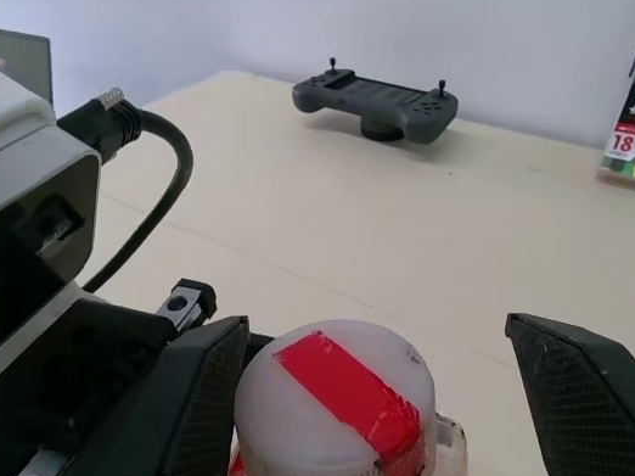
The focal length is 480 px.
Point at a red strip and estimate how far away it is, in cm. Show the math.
Position in the image: (349, 390)
Opposite edges: (308, 335), (417, 475)
Span in pixels = √((417 - 308)² + (475 - 335)²) = 177 px
Actual span ≈ 3.5 cm
Depth = focal length × actual span / span in pixels = 480 × 3.5 / 177 = 9.5 cm
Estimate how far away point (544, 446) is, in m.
0.086
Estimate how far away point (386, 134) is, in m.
0.599
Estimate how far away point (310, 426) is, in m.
0.089
